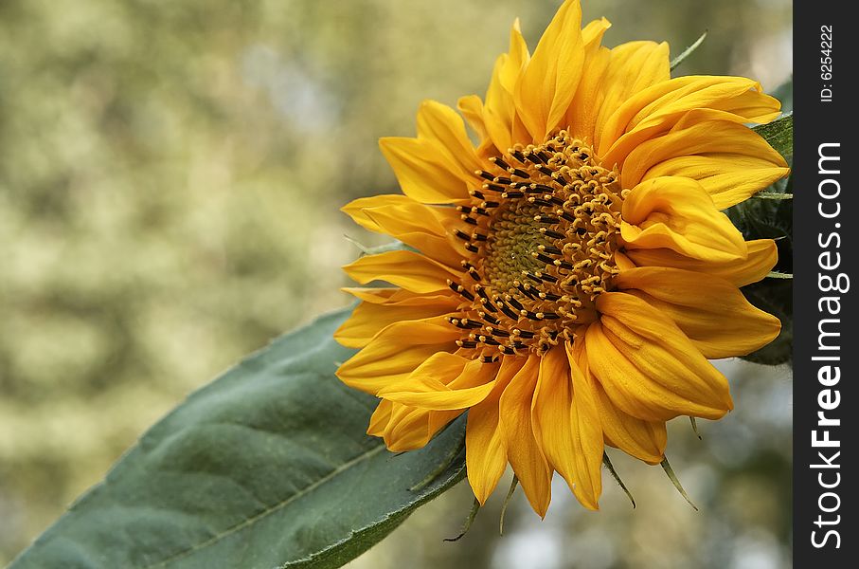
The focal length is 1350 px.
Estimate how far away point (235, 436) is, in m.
0.426
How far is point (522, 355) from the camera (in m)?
0.381
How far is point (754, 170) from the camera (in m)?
0.347
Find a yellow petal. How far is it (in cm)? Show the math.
Pixel: (708, 160)
Opposite edges: (627, 156), (786, 164)
Apparent span = sqrt((786 - 627)^2 + (164 - 156)^2) = 159 px
Real span ≈ 4.2 cm
Depth = focal length * real span / apparent span = 1350 * 4.2 / 159 = 35.7 cm
